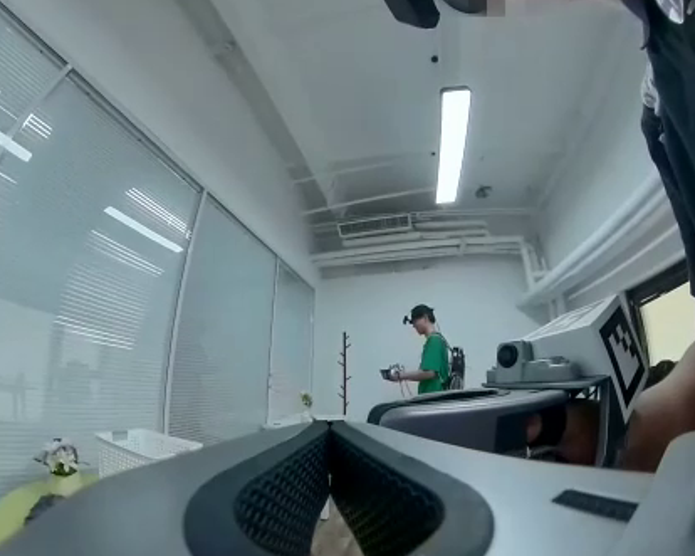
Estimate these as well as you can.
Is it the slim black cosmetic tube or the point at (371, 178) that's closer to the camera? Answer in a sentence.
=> I'd need a view that shows the slim black cosmetic tube, and this one doesn't.
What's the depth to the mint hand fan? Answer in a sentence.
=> I'd need a view that shows the mint hand fan, and this one doesn't.
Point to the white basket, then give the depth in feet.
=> (143, 449), 2.3 feet
